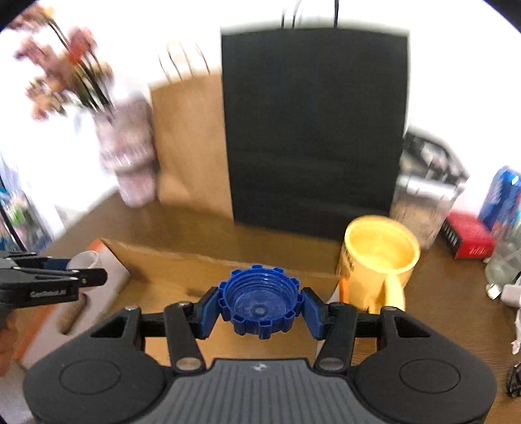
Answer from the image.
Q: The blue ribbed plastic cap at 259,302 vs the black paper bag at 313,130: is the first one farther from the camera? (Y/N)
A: N
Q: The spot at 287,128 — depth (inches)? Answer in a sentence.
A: The spot at 287,128 has a depth from the camera of 12.0 inches.
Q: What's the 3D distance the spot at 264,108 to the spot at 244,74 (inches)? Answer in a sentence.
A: A straight line from the spot at 264,108 to the spot at 244,74 would be 2.2 inches long.
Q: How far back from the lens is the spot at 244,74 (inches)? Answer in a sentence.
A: The camera is separated from the spot at 244,74 by 10.9 inches.
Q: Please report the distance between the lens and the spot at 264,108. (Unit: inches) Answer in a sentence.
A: From where the picture was taken, the spot at 264,108 is about 11.7 inches away.
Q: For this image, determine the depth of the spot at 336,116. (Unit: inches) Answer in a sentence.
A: From the lens, the spot at 336,116 is about 10.6 inches away.
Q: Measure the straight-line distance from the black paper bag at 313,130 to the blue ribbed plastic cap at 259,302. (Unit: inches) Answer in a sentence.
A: The estimated distance from the blue ribbed plastic cap at 259,302 to the black paper bag at 313,130 is 9.6 inches.
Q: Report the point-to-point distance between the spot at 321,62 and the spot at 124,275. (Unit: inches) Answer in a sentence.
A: The spot at 321,62 and the spot at 124,275 sit about 15.9 inches from each other.
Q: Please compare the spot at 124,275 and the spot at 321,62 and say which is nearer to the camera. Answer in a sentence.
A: Comparing how far the spot at 124,275 and the spot at 321,62 are from the camera, the nearer is the spot at 321,62.
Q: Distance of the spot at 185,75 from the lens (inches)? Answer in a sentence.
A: Relative to the camera, the spot at 185,75 sits at a depth of 13.8 inches.
